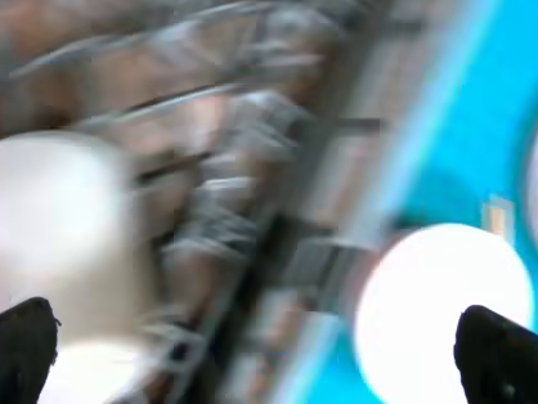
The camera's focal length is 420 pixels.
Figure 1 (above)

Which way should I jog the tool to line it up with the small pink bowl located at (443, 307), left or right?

right

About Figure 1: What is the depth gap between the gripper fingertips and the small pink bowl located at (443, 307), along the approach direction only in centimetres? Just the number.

11.9

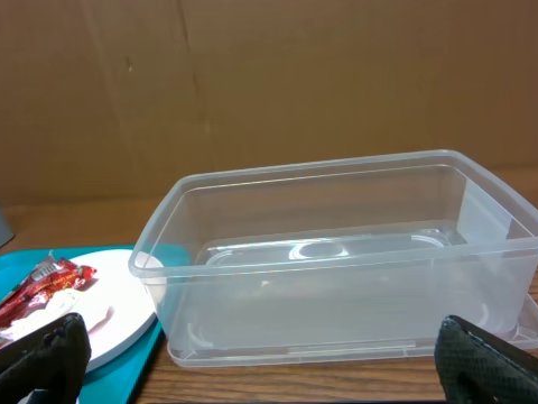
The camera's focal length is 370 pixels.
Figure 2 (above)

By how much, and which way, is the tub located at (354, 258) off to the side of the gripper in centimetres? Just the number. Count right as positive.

+6.4

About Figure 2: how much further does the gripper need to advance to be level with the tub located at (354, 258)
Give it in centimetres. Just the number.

14.0

